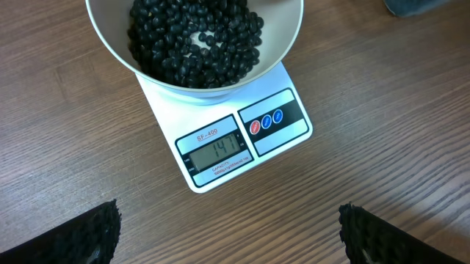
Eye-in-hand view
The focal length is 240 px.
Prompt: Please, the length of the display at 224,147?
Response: Approximately 5.1 centimetres.

